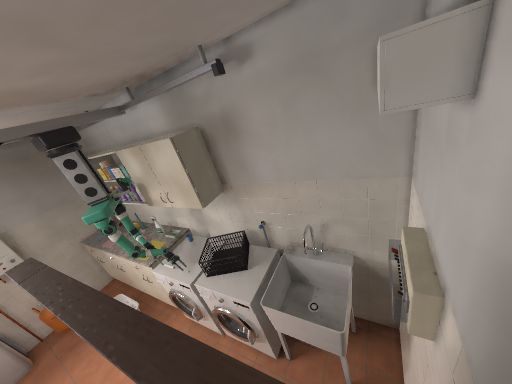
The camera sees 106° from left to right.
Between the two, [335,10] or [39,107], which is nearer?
[335,10]

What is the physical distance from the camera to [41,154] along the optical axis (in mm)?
2746

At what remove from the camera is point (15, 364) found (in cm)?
228.0

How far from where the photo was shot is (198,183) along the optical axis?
156.1cm

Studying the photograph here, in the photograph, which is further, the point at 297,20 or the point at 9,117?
the point at 9,117

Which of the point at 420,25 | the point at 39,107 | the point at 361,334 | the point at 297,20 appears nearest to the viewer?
the point at 420,25

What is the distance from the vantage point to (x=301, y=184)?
4.623ft

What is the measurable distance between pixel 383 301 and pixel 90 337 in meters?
2.06

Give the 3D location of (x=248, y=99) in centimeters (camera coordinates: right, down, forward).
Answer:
(-4.9, -59.9, 126.0)

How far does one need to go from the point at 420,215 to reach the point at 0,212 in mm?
4247

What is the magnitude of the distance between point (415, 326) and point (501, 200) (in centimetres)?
59.4

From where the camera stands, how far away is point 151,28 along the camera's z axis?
74.9 cm

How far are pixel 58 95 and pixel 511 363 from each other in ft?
6.66

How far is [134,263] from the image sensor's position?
2.30 m

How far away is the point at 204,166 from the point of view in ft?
5.30

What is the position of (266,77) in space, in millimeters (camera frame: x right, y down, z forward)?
(62, -671, 1141)

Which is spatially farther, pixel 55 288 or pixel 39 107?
pixel 39 107

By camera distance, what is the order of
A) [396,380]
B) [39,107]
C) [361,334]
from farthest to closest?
[361,334] → [396,380] → [39,107]

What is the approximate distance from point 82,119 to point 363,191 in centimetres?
211.6

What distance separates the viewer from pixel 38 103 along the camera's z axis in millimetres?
1235

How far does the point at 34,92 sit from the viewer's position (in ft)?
3.36

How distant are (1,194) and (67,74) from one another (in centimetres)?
282.5

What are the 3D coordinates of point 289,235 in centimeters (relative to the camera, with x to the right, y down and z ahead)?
(29.9, 38.9, 173.9)
